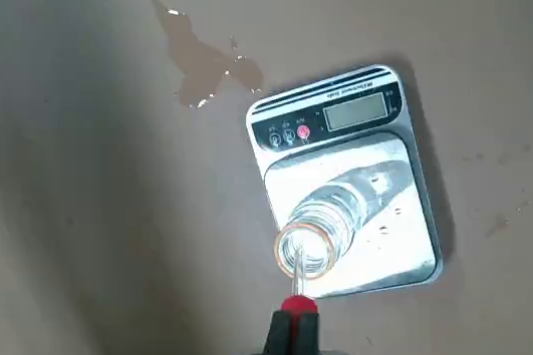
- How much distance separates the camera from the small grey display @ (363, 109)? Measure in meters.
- 0.341 m or so.
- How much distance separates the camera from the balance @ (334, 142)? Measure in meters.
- 0.352 m or so.
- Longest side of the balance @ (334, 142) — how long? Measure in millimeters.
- Somewhere around 199 mm.
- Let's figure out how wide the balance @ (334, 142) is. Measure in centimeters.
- I'd estimate 14.1 cm.
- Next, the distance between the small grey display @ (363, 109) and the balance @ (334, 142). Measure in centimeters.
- The distance is about 3.9 cm.
